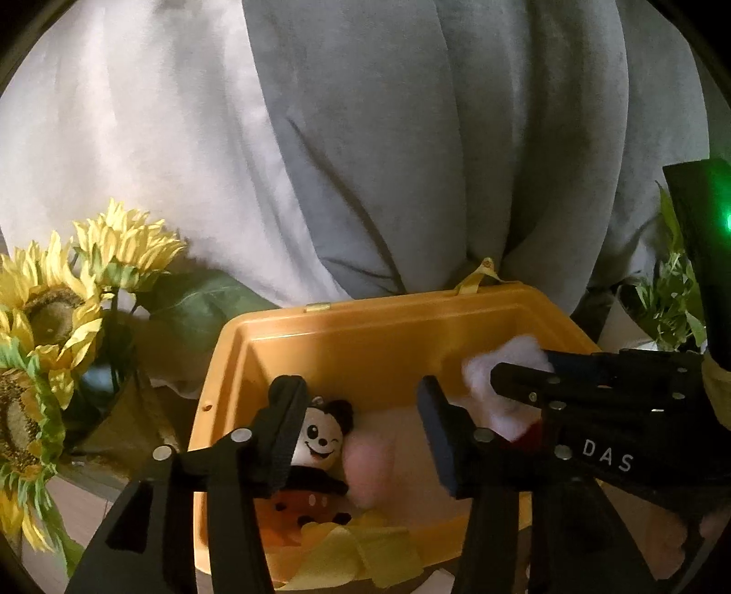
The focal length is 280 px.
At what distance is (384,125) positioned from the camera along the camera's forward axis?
15.4 cm

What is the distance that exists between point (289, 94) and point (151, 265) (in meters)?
0.18

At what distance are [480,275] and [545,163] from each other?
0.437 feet

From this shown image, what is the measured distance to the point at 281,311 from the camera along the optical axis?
0.724 ft

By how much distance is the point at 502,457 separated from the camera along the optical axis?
70 millimetres

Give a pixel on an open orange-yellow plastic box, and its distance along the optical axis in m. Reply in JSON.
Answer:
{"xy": [366, 315], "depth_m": 0.225}

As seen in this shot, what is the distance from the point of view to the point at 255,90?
0.599 ft

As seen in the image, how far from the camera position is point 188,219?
0.578 ft

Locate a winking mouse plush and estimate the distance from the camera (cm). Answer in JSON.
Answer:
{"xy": [320, 439], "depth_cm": 20.7}

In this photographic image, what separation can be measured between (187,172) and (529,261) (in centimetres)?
30.3

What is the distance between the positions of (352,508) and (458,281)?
223 mm

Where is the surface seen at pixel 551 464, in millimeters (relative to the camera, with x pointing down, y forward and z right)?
(46, 61, 57)

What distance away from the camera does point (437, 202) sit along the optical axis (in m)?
0.20

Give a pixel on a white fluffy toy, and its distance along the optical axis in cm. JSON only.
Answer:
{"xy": [484, 366], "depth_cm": 16.0}

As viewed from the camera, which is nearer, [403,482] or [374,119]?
[374,119]

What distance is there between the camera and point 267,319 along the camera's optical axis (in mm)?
213

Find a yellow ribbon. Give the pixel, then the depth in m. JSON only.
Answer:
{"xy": [366, 548], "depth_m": 0.072}

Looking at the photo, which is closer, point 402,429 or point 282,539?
point 282,539

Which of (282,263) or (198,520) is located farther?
(282,263)

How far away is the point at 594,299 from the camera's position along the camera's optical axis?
32.7 cm

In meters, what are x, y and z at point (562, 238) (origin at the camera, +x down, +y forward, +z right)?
(-0.066, 0.201, 0.181)
